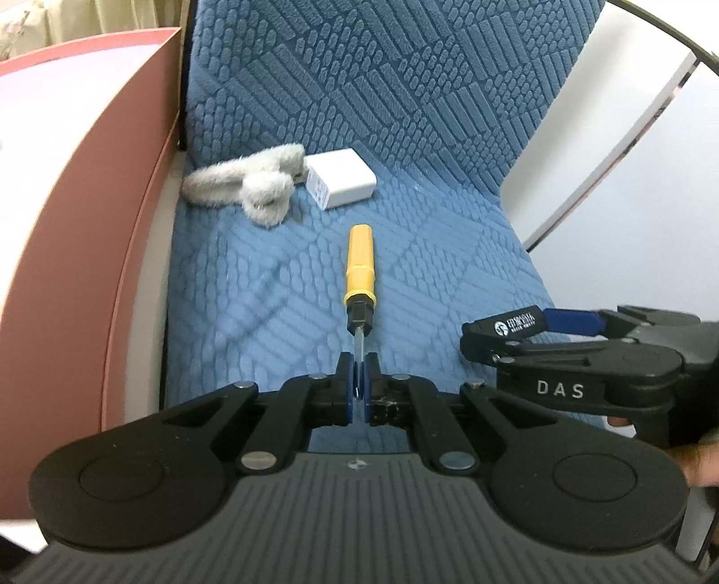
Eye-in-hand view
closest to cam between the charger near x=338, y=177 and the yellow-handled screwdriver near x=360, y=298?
the yellow-handled screwdriver

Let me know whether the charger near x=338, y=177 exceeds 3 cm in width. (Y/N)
Y

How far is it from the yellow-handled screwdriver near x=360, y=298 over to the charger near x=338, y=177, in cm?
around 14.4 cm

